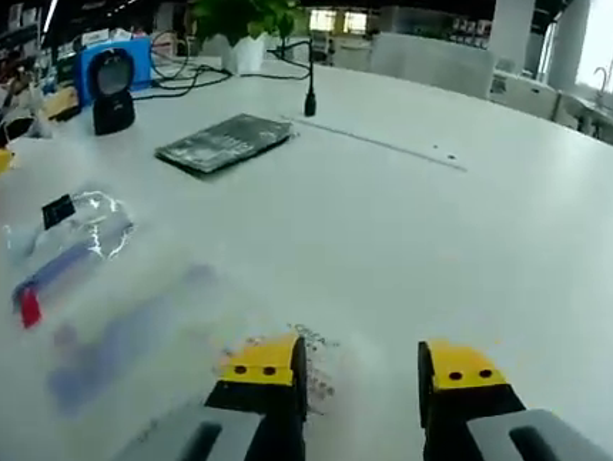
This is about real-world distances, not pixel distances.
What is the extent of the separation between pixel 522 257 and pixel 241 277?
200mm

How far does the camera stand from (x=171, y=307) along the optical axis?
16.0 centimetres

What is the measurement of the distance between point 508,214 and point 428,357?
0.211 meters

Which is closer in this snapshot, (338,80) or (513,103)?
(338,80)

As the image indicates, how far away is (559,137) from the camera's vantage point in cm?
47.9

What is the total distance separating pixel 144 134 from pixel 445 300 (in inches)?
17.36

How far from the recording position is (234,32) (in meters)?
0.716

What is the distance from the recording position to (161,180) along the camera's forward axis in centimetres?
28.1

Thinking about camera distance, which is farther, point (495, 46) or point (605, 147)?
point (495, 46)

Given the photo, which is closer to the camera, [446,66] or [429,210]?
[429,210]

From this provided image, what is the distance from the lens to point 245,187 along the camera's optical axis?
26.9cm

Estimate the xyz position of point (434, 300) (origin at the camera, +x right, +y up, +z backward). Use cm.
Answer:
(7.3, -4.3, -16.3)

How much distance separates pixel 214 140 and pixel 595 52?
3478 mm

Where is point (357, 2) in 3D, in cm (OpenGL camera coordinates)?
(68.6, 406.2, -424.8)

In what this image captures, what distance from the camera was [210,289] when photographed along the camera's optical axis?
0.173 meters

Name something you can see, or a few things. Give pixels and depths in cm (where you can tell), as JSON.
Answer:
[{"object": "white table", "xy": [501, 230], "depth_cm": 21.5}, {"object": "plant", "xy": [237, 9], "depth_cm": 66.7}, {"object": "clear bag", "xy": [66, 249]}, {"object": "black scanner", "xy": [113, 90]}, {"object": "dark flat tray", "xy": [223, 142], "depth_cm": 33.7}, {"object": "clear sheet packet", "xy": [137, 330]}]

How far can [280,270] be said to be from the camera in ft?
0.614

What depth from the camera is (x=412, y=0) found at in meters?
3.866
